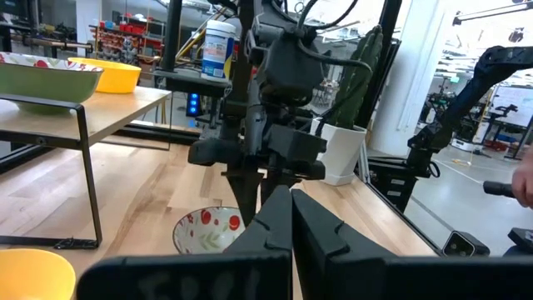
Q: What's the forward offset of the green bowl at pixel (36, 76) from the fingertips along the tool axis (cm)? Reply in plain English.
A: For the fingertips to be even with the green bowl at pixel (36, 76), the arm must advance 22.0 cm.
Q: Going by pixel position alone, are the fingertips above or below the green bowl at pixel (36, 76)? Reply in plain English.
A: The fingertips appear below the green bowl at pixel (36, 76) in the image.
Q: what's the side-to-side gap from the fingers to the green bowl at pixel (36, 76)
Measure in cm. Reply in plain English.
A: Compared with the fingertips, the green bowl at pixel (36, 76) sits off to the side by 27.8 cm left.
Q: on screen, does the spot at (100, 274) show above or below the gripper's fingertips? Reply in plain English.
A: In the photo, the spot at (100, 274) is below the gripper's fingertips.
